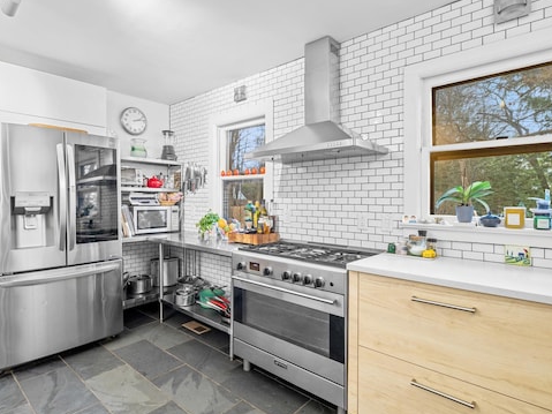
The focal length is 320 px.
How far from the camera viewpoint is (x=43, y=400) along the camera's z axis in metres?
2.03

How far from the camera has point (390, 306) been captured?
179 cm

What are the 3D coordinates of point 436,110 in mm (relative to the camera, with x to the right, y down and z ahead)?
(1141, -698, 2409)

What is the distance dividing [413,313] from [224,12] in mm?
2242

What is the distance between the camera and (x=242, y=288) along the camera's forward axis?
2484 mm

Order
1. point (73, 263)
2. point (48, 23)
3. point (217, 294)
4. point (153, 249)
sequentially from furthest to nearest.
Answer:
point (153, 249), point (217, 294), point (73, 263), point (48, 23)

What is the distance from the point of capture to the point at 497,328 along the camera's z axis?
149 cm

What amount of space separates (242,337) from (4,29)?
2.98 m

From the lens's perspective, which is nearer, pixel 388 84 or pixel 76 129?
pixel 388 84

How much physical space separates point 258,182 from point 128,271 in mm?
2029

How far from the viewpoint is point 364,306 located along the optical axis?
6.17ft

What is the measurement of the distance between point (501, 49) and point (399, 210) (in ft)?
3.79

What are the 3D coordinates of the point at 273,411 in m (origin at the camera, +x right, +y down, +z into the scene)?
(-0.02, 1.29, 2.05)

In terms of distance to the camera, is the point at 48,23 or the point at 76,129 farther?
the point at 76,129

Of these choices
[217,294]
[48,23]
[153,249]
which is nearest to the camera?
[48,23]

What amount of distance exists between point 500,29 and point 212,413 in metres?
2.97

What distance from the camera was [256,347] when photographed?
238cm

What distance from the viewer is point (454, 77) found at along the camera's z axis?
2.28 metres

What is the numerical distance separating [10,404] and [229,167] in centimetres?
276

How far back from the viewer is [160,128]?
4.26 m

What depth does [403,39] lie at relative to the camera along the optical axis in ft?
7.95

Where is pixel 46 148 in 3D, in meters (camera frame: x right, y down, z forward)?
(-1.88, -0.48, 2.47)
